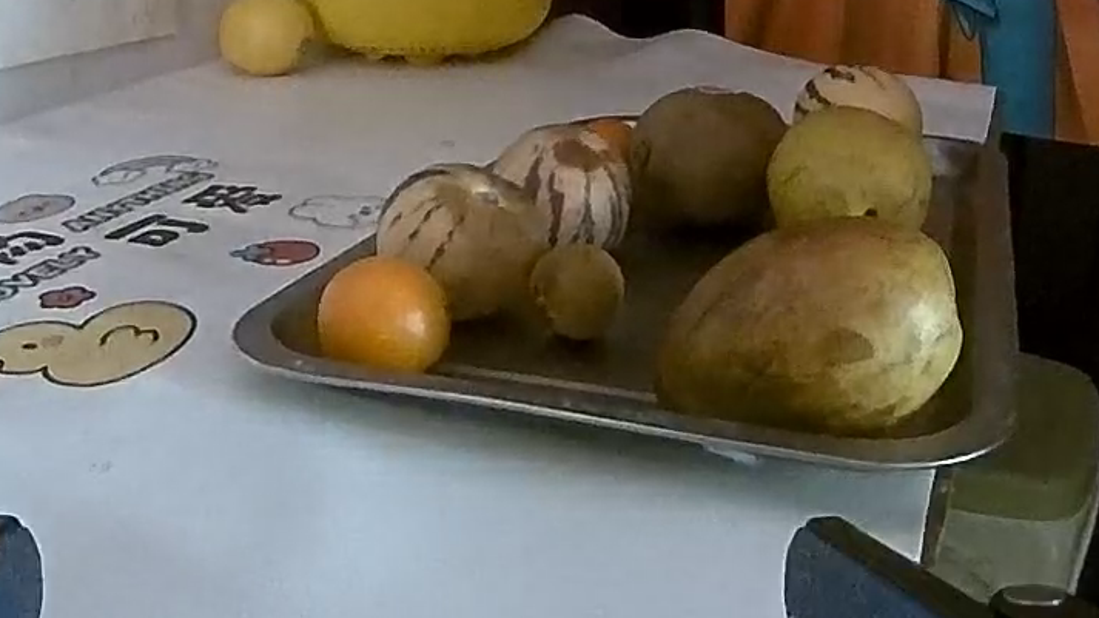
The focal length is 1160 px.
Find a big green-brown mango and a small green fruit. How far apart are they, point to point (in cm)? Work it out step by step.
Big green-brown mango: pixel (817, 330), depth: about 23.6 cm
Small green fruit: pixel (578, 292), depth: about 31.9 cm
Offset across the image: about 4.1 cm
Depth offset = 31.9 - 23.6 = 8.3 cm
Total distance = sqrt(offset across the image^2 + depth offset^2) = sqrt(4.1^2 + 8.3^2) = 9.3 cm
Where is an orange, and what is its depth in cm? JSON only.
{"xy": [386, 315], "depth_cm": 29.7}
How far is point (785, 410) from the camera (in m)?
0.243
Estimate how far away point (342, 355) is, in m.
0.300
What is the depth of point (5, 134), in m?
0.588
